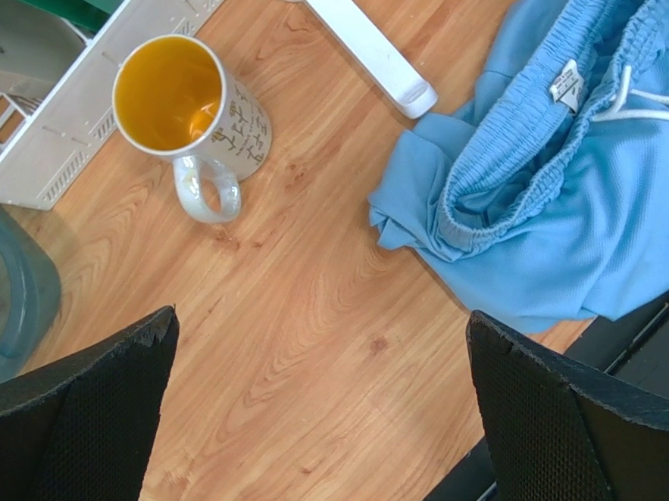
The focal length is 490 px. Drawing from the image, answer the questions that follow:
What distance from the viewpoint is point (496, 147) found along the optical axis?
35.9 centimetres

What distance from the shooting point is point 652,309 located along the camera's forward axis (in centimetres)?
39.8

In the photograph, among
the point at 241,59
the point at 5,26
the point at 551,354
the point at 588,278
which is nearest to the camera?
the point at 551,354

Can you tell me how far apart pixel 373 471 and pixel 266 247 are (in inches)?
8.60

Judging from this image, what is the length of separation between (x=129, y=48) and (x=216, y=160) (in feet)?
0.463

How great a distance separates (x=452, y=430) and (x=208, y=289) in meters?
0.250

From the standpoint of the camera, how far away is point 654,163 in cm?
35.7

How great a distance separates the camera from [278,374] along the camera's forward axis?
0.442m

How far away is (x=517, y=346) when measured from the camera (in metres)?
0.112

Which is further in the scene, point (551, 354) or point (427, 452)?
point (427, 452)

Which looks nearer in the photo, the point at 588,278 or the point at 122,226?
the point at 588,278

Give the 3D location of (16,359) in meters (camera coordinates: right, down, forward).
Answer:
(-0.266, 0.091, 0.400)

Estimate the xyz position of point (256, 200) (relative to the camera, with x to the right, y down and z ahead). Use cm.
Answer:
(-7.2, -4.6, 45.4)

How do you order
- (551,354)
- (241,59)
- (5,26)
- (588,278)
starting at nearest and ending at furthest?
(551,354) < (588,278) < (5,26) < (241,59)

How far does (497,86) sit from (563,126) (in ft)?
0.200

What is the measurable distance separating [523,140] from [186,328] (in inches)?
13.07

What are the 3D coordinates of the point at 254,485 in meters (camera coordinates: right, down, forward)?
(-0.073, 0.214, 0.440)

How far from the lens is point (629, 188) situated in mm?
360

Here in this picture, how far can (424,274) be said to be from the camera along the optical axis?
426 millimetres

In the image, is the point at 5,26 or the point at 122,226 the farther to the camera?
the point at 122,226

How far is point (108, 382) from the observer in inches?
3.94

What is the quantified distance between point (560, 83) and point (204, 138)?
25.6 cm

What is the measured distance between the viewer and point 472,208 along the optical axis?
1.287ft
